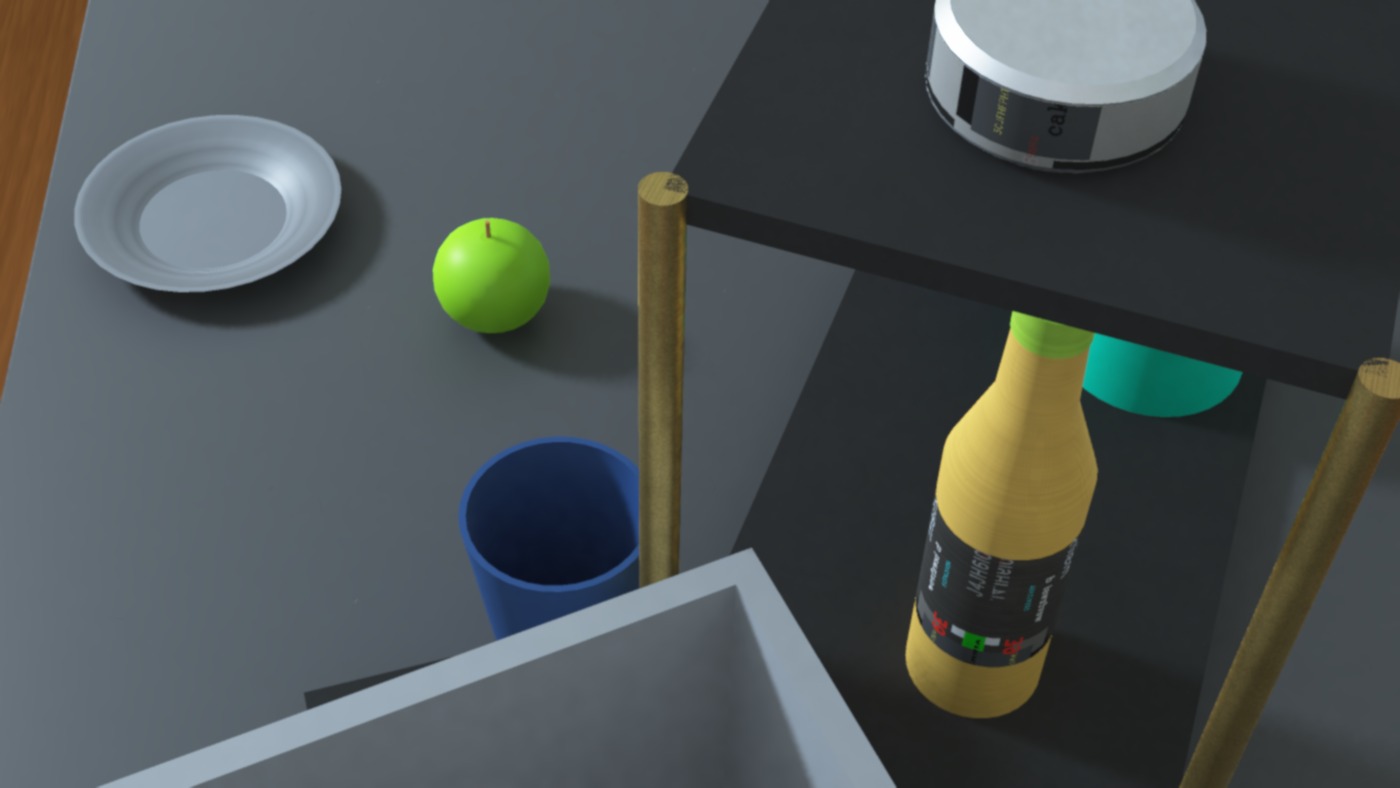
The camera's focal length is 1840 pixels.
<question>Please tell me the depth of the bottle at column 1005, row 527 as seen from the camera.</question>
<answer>The bottle at column 1005, row 527 sits about 700 mm away.</answer>
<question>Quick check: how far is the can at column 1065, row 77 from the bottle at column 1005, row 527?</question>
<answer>That's roughly 208 mm.</answer>
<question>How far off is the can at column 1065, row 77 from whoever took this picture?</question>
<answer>It's 552 mm away.</answer>
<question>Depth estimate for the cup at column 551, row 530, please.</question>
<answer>Its depth is about 815 mm.</answer>
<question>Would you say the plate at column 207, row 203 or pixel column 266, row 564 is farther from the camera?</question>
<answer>The plate at column 207, row 203, I'd say.</answer>
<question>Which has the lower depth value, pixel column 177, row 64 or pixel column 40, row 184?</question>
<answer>Pixel column 177, row 64 is nearer.</answer>
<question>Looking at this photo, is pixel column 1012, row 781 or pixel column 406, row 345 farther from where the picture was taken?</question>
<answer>That would be pixel column 406, row 345.</answer>
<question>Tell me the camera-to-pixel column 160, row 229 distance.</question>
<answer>Close to 1004 mm.</answer>
